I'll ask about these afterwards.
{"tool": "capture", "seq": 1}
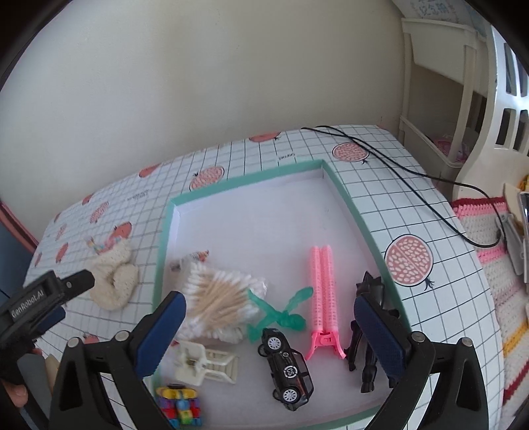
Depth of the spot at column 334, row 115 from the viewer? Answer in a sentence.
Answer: Relative to the camera, the spot at column 334, row 115 sits at a depth of 15.5in.
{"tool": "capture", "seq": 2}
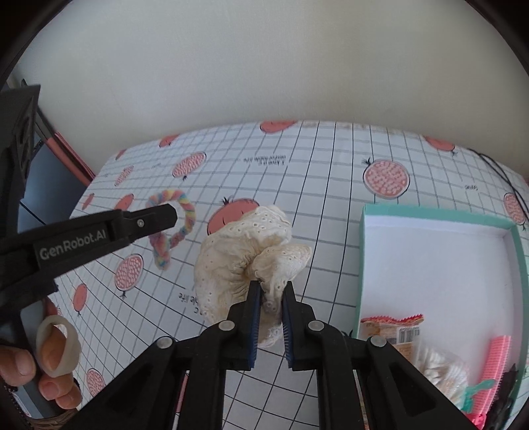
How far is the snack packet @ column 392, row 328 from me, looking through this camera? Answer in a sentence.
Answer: The range from the camera to the snack packet @ column 392, row 328 is 4.6in.
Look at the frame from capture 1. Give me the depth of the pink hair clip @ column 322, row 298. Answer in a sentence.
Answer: The range from the camera to the pink hair clip @ column 322, row 298 is 6.3in.
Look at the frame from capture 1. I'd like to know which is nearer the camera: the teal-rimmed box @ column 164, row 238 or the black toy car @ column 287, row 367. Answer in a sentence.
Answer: Between the teal-rimmed box @ column 164, row 238 and the black toy car @ column 287, row 367, the one more in the foreground is the black toy car.
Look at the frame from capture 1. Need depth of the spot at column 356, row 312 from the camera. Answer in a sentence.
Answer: From where the picture was taken, the spot at column 356, row 312 is about 3.9in away.
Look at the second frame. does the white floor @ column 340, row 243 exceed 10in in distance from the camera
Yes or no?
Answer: no
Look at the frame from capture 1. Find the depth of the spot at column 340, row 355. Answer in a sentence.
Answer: The camera is separated from the spot at column 340, row 355 by 5.2in.
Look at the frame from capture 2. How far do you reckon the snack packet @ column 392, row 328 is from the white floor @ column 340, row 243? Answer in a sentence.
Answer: The straight-line distance between the snack packet @ column 392, row 328 and the white floor @ column 340, row 243 is 3.8in.
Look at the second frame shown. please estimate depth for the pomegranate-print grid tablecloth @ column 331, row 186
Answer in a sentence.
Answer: From where the picture was taken, the pomegranate-print grid tablecloth @ column 331, row 186 is about 9.0in away.
